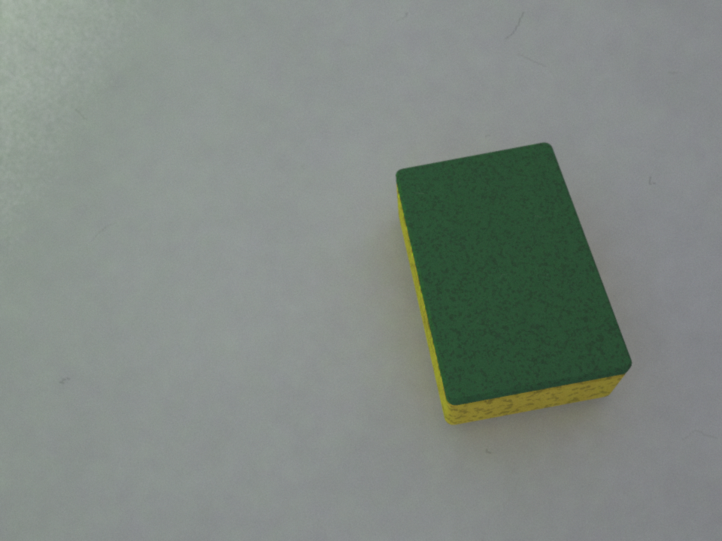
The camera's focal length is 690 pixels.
### the depth at the sponge at pixel (507, 285)?
The sponge at pixel (507, 285) sits about 25.5 centimeters away.

### What's the distance from my viewpoint to the spot at pixel (543, 310)?
Looks like 24.9 centimeters.

### The spot at pixel (153, 118) is how far from the camera?
Roughly 35.1 centimeters from the viewpoint.

### what is distance of the spot at pixel (523, 251) to the camera
The depth is 26.1 centimeters.

